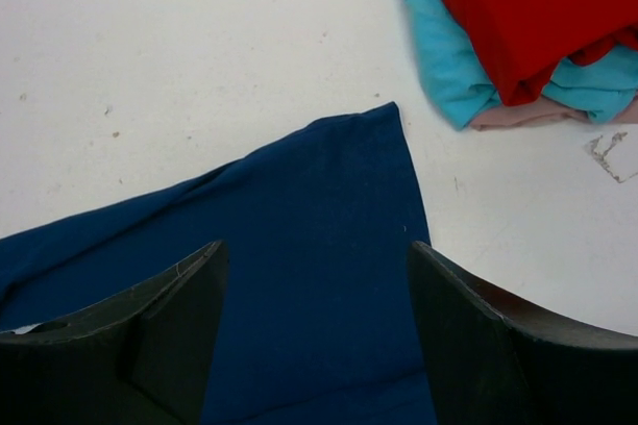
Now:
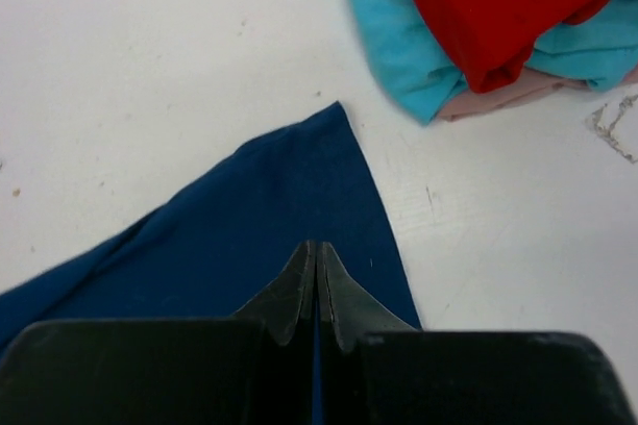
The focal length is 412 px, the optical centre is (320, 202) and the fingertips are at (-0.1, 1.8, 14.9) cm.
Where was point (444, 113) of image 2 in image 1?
[476, 122]
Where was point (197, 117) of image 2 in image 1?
[277, 97]
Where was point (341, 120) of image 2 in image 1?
[394, 115]
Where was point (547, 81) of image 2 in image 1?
[558, 109]
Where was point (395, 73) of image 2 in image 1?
[443, 84]
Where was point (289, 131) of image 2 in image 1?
[351, 118]
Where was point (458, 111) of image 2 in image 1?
[487, 122]
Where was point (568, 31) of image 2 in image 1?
[577, 71]
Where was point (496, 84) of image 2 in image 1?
[520, 101]
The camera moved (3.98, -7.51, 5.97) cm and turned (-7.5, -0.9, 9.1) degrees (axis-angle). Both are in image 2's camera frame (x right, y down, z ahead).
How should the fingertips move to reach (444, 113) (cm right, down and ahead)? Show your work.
Match in image 1: (476, 122)
Lens distortion: small
Without the rotation = (476, 122) rotated by (7.5, 0.9, -9.1) degrees = (470, 38)
Shift in y = 38 - 113 = -75 px
Pixels from centre = 38 - 202 = -164 px
Depth = (focal length * move down - pixels from centre * move ahead) / shift = (412 * (-7.51) - (-164) * 5.97) / (-75) = (-3094.12 - (-979.08)) / (-75) = -2115.04 / (-75) = 28.2 cm
Right of the camera = (x - centre x) * depth / focal length = (444 - 320) * 28.2 / 412 = 8.5 cm
Down from the camera = (y - centre y) * depth / focal length = (113 - 202) * 28.2 / 412 = -6.1 cm
Offset = (right, down, depth) - fingertips = (8.5, -6.1, 28.2) - (-0.1, 1.8, 14.9) = (8.6, -7.9, 13.3) cm
Between the fingers? no
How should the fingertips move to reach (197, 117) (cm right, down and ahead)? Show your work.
Match in image 1: (277, 97)
Lens distortion: small
Without the rotation = (277, 97) rotated by (7.5, 0.9, -9.1) degrees = (261, 46)
Shift in y = 46 - 117 = -71 px
Pixels from centre = 46 - 202 = -156 px
Depth = (focal length * move down - pixels from centre * move ahead) / shift = (412 * (-7.51) - (-156) * 5.97) / (-71) = (-3094.12 - (-931.32)) / (-71) = -2162.8 / (-71) = 30.5 cm
Right of the camera = (x - centre x) * depth / focal length = (197 - 320) * 30.5 / 412 = -9.1 cm
Down from the camera = (y - centre y) * depth / focal length = (117 - 202) * 30.5 / 412 = -6.3 cm
Offset = (right, down, depth) - fingertips = (-9.1, -6.3, 30.5) - (-0.1, 1.8, 14.9) = (-9.0, -8.1, 15.6) cm
Between the fingers? no
